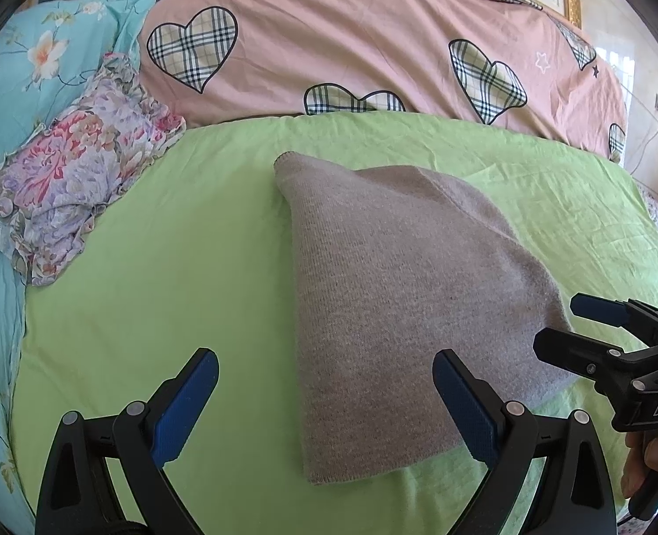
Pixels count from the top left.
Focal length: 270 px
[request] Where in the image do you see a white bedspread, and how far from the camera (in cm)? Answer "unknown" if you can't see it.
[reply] unknown
[request] What distance is the green sheet seen at (163, 286) from the camera at? [cm]
Answer "unknown" if you can't see it.
[reply] About 23.7 cm.
